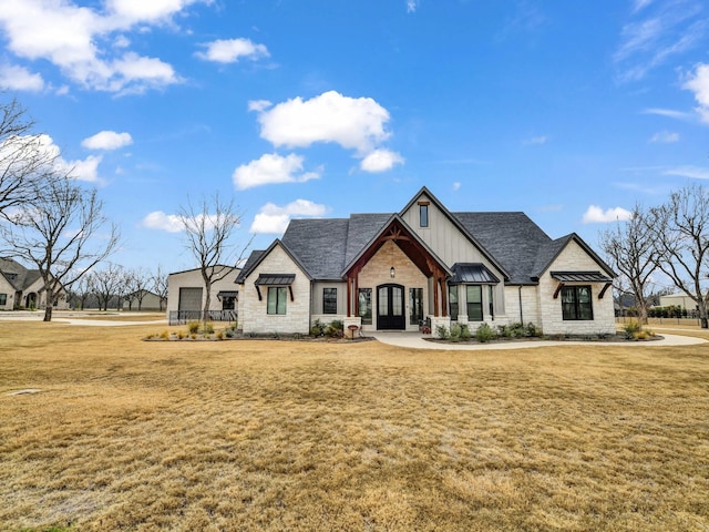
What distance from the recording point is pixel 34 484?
3.71m

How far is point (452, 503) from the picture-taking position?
3354mm

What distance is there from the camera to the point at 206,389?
300 inches

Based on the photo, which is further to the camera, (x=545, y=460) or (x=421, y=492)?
(x=545, y=460)

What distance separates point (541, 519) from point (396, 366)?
7.00 meters

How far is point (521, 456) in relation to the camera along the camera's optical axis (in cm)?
445

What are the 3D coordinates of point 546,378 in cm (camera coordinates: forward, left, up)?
(863, -492, -288)

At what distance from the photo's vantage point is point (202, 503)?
3.34 metres

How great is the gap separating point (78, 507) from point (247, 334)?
52.1 ft

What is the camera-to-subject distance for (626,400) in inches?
271

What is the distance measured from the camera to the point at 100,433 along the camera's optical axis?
16.6ft

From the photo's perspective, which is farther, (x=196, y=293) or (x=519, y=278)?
(x=196, y=293)

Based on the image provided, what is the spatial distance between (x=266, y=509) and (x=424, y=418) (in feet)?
10.9

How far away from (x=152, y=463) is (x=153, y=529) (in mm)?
1438

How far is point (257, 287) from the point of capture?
1908 centimetres

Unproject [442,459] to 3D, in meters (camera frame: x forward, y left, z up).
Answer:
(4.35, -1.14, -2.50)

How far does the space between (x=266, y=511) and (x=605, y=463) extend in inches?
164

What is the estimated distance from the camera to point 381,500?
340 centimetres

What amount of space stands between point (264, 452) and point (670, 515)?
14.5 feet

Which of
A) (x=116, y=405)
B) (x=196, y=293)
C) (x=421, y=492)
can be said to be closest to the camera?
(x=421, y=492)

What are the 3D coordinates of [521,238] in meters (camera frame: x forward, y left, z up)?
(21.78, -10.78, 1.75)

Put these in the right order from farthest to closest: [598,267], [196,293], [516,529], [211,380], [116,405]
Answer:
[196,293] → [598,267] → [211,380] → [116,405] → [516,529]

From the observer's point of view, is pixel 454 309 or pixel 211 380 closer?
pixel 211 380
